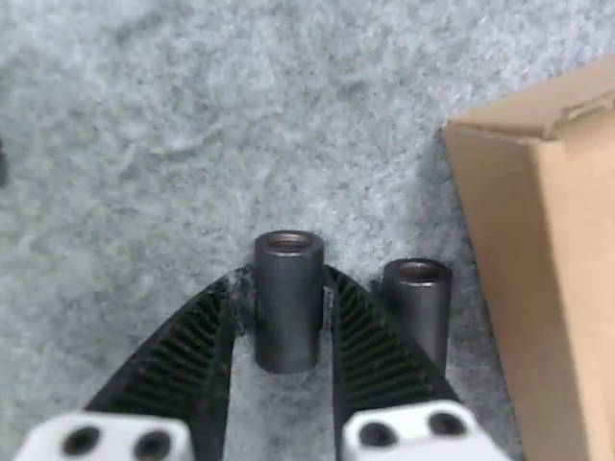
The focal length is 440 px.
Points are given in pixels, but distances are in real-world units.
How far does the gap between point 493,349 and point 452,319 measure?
1.8cm

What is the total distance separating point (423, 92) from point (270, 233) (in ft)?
0.181

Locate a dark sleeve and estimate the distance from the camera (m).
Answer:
(289, 318), 0.116 m

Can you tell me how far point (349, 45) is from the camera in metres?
0.109

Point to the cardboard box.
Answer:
[538,270]

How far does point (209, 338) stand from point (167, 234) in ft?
0.099

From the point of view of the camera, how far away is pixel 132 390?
8.7 centimetres

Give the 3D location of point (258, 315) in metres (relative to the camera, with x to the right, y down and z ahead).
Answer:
(-0.012, 0.025, 0.120)

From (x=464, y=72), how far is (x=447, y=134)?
0.055 feet

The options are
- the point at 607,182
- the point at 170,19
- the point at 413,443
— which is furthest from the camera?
the point at 607,182

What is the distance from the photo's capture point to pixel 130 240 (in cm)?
11.4

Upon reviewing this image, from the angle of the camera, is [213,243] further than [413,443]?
Yes

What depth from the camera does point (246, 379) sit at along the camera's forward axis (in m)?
0.133

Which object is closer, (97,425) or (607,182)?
(97,425)

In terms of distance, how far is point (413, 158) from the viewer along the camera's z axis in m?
0.120

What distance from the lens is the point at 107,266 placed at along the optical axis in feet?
0.379

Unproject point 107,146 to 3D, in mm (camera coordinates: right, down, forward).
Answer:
(-48, -19, 107)

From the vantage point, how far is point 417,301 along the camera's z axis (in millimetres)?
120

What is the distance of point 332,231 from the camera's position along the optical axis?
0.404 ft
